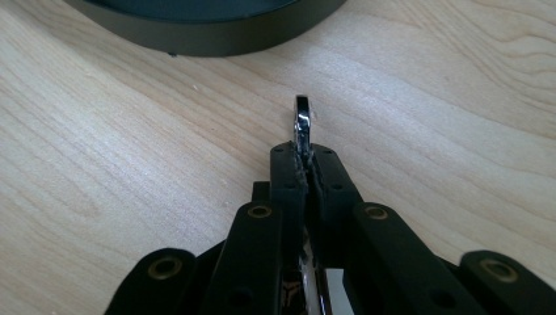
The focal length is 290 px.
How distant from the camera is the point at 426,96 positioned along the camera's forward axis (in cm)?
11.5

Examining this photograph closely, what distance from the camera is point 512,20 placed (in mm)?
117

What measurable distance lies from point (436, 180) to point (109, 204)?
0.13m

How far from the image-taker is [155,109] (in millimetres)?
110

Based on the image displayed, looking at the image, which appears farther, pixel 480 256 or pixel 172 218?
pixel 172 218

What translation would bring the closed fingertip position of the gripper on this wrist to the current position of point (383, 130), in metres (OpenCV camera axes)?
(0.034, -0.017, 0.002)

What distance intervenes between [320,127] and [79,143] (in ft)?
0.31

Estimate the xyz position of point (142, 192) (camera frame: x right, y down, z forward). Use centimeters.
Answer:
(-5.2, 1.4, 10.9)

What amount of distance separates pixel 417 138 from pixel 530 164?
5.0cm

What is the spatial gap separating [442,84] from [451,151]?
0.03 meters

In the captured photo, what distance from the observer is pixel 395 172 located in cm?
11.5

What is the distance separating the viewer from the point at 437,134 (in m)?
0.12

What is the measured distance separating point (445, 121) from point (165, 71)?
4.46 inches

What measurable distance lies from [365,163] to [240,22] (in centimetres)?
7.0

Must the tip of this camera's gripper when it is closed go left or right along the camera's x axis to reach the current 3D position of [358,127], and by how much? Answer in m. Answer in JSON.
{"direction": "right", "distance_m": 0.024}

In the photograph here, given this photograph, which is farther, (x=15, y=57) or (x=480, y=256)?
(x=15, y=57)

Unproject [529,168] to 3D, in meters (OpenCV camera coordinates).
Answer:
(0.105, 0.005, 0.119)

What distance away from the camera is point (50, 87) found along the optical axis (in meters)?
0.11

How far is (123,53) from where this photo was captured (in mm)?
109

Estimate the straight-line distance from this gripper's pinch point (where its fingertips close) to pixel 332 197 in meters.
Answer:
0.04

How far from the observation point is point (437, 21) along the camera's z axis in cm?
11.5

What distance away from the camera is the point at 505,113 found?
0.385ft

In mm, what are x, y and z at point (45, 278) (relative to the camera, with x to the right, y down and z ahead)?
(-88, 46, 108)

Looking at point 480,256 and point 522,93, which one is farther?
point 522,93

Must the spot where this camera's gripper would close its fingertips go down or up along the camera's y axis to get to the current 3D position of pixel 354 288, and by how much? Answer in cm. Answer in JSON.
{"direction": "down", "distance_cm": 2.6}
